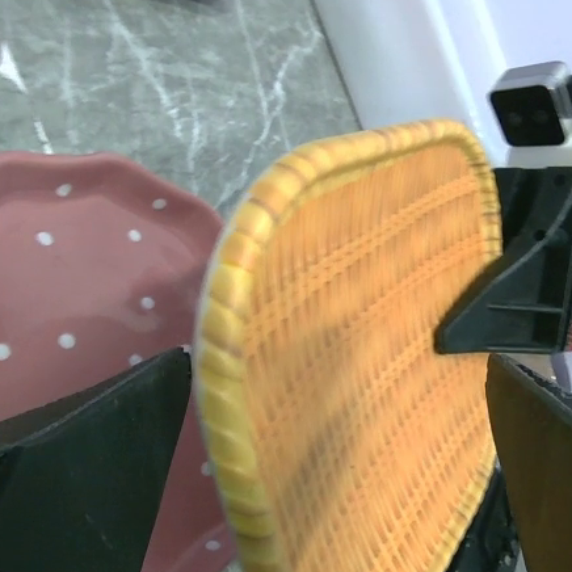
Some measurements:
Where should a robot be, right or left of the pink dotted plate located at (75, 257), to pull it away from the side edge of the picture it's nearest?
right
If the camera pans steadily, which direction, left or right, keeps the pink dotted plate located at (75, 257) in view the longest?
left
